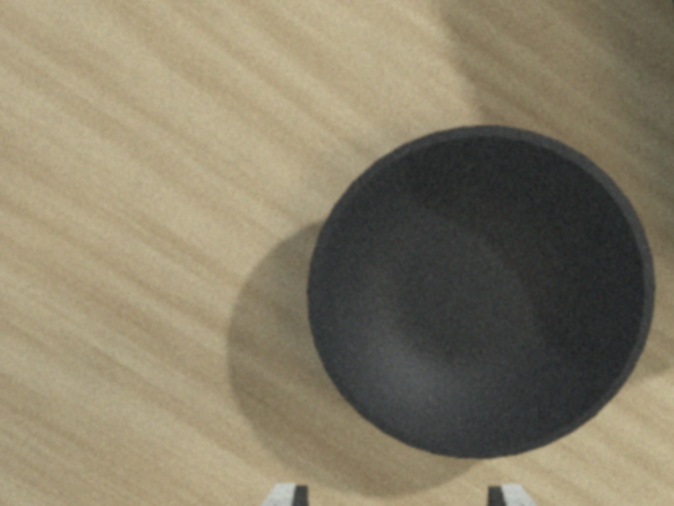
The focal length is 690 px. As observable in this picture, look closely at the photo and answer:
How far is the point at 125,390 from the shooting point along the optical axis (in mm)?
244

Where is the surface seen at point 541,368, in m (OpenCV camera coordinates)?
(0.066, 0.037, 0.216)

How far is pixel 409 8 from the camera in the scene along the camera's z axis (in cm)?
20.8

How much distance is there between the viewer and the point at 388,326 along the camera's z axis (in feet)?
0.73

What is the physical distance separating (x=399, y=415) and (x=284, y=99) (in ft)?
0.34

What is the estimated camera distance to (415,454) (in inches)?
9.30

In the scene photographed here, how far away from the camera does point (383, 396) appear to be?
0.701ft

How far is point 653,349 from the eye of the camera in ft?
0.72

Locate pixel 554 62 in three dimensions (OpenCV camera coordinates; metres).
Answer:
(0.065, -0.057, 0.206)

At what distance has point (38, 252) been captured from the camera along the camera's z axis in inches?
9.34

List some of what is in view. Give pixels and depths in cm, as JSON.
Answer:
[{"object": "bowl", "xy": [482, 292], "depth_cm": 21.8}]

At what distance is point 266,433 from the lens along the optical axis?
241mm
